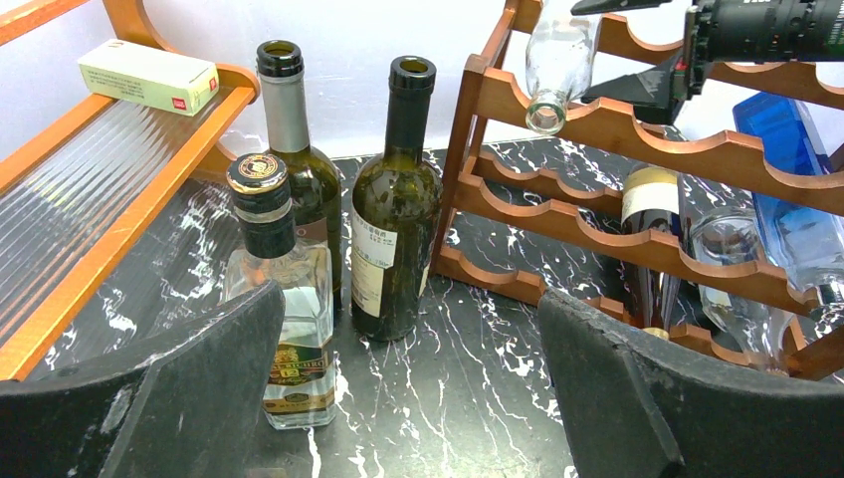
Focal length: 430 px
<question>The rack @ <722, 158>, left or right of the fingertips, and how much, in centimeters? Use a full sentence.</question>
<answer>The left-right offset of the rack @ <722, 158> with respect to the end effector is 23.6cm to the right.</answer>
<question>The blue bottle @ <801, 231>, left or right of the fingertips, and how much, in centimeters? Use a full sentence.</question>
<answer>The left-right offset of the blue bottle @ <801, 231> with respect to the end effector is 36.4cm to the right.</answer>
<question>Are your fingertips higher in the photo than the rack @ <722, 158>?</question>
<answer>No.</answer>
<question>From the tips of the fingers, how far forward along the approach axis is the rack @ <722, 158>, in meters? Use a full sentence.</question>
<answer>Along where the gripper points, the separation between its tips and the rack @ <722, 158> is 0.174m.</answer>
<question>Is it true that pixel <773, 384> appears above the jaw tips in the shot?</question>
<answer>No.</answer>
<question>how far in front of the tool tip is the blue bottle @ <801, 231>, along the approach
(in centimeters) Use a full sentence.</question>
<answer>The axial distance from the jaws to the blue bottle @ <801, 231> is 18.0cm.</answer>
